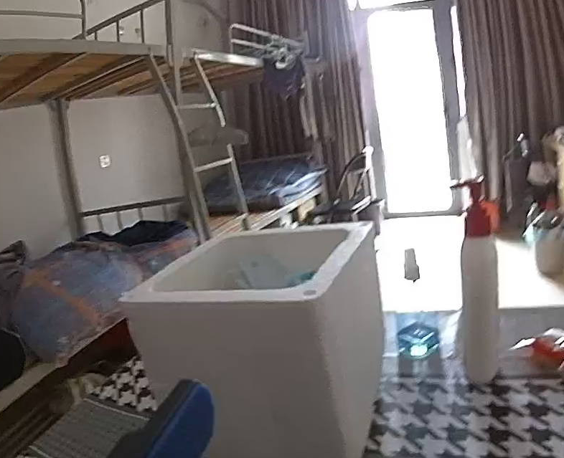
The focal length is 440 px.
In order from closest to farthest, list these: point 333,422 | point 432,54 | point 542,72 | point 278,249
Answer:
point 333,422 → point 278,249 → point 542,72 → point 432,54

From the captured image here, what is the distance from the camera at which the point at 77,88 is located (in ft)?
7.340

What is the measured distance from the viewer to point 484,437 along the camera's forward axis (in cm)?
30.3

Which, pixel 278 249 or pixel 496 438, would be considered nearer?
pixel 496 438

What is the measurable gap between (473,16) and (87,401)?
3.779 m

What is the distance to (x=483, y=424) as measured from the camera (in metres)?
0.320

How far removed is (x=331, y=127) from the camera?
3805 millimetres

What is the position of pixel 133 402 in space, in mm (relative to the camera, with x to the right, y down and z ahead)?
(-183, 194, 469)

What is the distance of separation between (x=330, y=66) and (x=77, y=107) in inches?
85.94

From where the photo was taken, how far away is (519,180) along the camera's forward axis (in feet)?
9.521

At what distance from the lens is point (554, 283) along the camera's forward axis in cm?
208.1

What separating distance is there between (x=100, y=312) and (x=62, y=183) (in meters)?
1.478

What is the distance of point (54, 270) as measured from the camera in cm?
137.0

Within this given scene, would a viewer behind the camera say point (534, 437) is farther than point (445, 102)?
No

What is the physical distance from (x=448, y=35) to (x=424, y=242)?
1879 millimetres

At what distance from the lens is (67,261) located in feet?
4.669

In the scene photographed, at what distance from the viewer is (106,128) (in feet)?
9.399

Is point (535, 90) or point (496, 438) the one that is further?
point (535, 90)

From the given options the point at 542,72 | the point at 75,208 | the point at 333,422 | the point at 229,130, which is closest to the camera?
the point at 333,422

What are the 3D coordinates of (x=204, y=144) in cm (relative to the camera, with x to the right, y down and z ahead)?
(-41.3, -43.5, 225.0)

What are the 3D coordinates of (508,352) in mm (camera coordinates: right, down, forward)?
(238, 133, 412)

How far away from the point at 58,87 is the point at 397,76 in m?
2.835

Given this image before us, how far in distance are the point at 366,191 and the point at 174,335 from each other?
334.7cm
